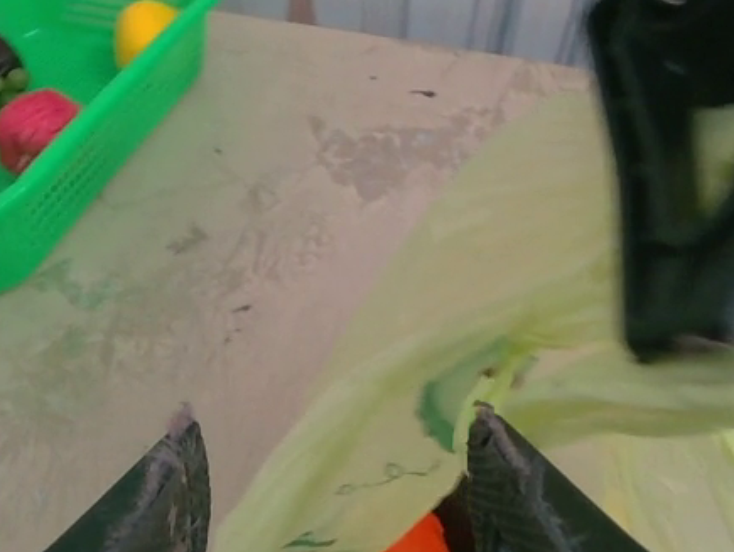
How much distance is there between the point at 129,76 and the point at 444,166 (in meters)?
0.249

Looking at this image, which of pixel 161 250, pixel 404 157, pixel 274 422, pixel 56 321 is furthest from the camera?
pixel 404 157

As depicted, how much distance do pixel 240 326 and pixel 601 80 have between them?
0.334m

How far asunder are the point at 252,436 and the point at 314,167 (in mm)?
229

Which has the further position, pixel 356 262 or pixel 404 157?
pixel 404 157

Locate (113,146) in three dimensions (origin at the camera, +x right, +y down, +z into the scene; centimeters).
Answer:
(-18.8, -9.6, 47.0)

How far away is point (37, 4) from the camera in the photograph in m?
0.605

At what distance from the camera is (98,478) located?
34.9 cm

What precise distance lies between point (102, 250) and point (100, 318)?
0.194 feet

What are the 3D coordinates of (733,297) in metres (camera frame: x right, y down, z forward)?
(0.036, 0.002, 0.068)

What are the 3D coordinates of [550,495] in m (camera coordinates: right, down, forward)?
(0.019, 0.022, 0.071)

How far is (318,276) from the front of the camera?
446mm

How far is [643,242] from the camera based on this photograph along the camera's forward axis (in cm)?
8.7

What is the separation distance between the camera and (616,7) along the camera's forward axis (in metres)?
0.116

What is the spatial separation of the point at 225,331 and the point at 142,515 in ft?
1.145

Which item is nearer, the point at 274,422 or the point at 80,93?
the point at 274,422

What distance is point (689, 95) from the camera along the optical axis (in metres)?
0.110

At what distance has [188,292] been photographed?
432mm

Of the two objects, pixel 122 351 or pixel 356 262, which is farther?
pixel 356 262

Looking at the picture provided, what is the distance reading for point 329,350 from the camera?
409mm

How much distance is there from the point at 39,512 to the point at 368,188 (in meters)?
0.305

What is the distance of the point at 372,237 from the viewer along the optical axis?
47.2 centimetres

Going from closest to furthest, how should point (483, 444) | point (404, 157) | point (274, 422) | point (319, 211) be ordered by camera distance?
point (483, 444)
point (274, 422)
point (319, 211)
point (404, 157)
